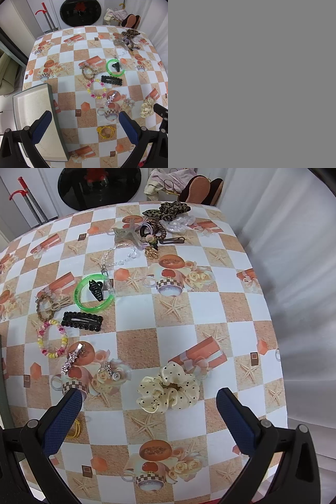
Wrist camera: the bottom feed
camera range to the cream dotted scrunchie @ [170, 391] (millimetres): 217
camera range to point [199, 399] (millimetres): 245
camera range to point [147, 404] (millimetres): 194
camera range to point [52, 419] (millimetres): 60
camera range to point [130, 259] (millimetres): 292
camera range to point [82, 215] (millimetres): 311
